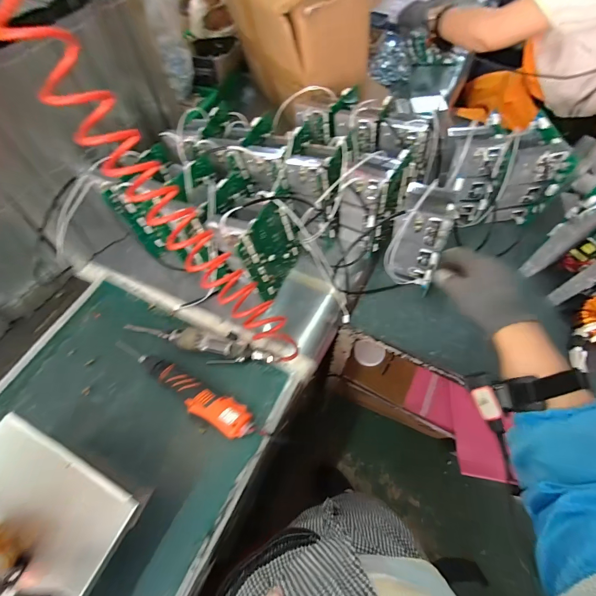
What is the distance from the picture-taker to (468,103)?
127.4 centimetres

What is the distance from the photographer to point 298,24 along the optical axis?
2.048ft

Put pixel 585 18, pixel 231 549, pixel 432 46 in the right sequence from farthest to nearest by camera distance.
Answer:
pixel 432 46 > pixel 585 18 > pixel 231 549

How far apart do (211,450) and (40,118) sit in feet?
2.04

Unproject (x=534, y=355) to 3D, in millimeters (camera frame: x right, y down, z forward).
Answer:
(260, 63, 342)

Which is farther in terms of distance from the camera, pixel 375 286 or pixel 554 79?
pixel 554 79

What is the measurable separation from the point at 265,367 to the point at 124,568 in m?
0.35

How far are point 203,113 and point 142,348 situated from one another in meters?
0.53

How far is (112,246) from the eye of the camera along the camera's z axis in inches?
29.31

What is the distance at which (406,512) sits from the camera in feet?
3.58

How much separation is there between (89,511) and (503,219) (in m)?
0.96

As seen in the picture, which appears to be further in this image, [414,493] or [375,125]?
[414,493]

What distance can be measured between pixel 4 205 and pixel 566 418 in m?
0.86

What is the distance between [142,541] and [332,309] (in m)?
0.49

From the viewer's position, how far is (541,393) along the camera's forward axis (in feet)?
1.09

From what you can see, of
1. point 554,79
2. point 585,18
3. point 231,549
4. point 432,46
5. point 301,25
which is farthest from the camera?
point 432,46

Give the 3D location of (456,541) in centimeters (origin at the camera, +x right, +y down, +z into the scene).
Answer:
(53.6, 82.4, 105.3)

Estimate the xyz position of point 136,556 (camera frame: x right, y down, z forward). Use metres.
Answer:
(-0.241, 0.387, 0.466)

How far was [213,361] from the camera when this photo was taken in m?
0.57

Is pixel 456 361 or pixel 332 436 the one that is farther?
pixel 332 436

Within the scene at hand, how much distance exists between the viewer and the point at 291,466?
42.41 inches

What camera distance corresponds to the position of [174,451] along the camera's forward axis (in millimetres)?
518

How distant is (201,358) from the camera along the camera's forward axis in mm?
584
